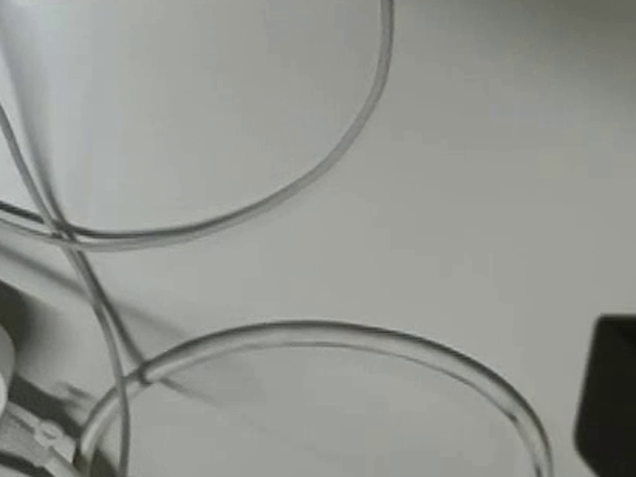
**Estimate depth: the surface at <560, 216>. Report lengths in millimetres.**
483 mm

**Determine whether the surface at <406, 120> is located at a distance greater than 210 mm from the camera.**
yep

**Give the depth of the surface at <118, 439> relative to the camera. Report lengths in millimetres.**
495 mm

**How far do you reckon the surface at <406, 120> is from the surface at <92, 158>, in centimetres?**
12.3 cm

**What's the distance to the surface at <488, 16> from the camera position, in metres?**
0.446 m

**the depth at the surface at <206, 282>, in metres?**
0.474 m

